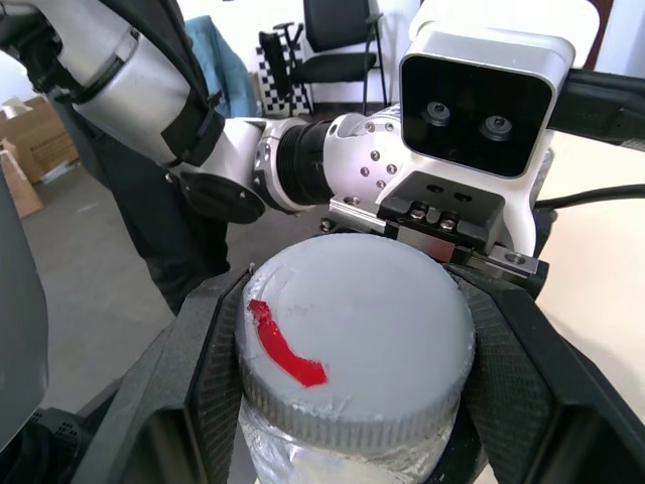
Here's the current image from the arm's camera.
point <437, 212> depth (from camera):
13 cm
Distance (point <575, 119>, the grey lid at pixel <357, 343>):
9 cm
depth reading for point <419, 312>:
8 cm
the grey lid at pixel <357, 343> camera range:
7 cm
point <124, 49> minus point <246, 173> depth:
-6 cm
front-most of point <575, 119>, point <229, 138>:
Point <575, 119>
